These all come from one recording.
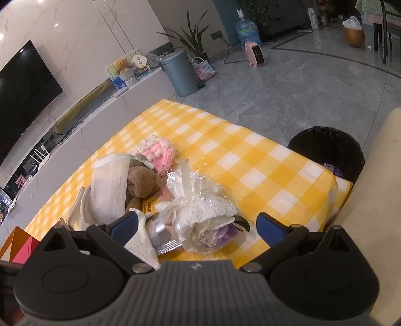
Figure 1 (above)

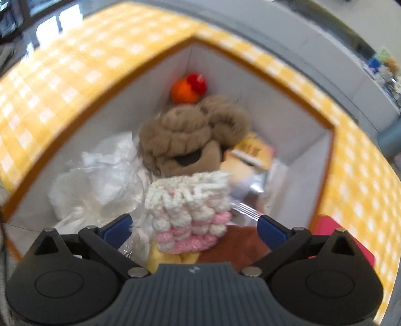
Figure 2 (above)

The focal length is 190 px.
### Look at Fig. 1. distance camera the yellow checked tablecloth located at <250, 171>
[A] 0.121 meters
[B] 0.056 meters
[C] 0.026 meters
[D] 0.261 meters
D

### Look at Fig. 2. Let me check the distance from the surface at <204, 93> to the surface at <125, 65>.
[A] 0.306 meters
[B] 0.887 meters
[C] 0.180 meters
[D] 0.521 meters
C

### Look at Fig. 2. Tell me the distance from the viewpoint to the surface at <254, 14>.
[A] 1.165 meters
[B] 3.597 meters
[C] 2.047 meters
A

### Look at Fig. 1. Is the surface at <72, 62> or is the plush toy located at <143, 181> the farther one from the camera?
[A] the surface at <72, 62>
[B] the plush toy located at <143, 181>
A

